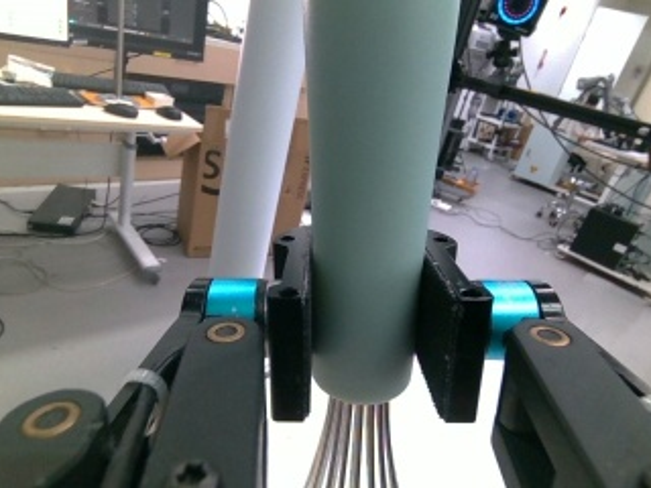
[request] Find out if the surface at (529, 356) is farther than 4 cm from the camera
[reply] Yep.
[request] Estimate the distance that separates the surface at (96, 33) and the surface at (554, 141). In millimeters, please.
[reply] 4540 mm.
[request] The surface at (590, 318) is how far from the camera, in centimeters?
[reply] 235 cm.
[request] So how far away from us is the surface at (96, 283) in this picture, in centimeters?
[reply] 162 cm.
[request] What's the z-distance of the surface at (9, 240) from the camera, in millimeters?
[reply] 1718 mm.
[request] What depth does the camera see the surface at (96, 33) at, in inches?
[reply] 67 in.
